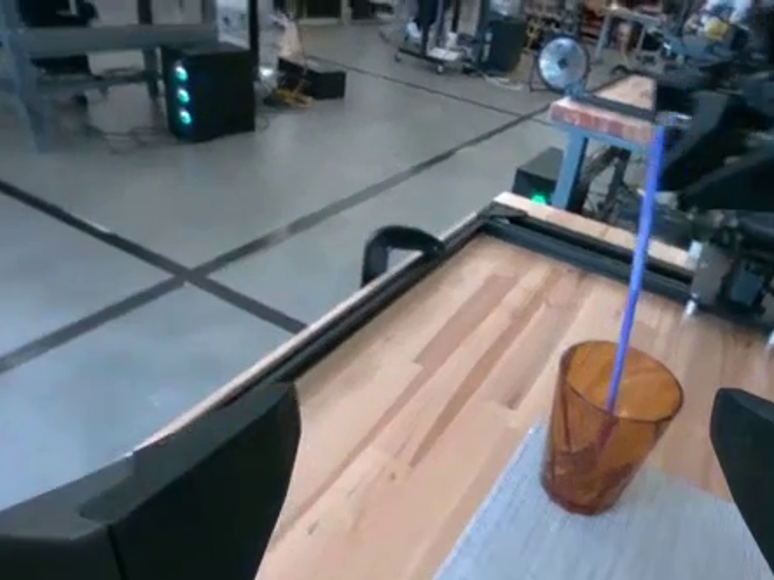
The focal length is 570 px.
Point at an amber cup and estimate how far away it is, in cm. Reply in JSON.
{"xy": [603, 442], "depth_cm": 39.8}
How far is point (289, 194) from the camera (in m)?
3.008
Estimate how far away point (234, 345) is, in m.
1.934
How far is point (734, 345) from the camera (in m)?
0.711
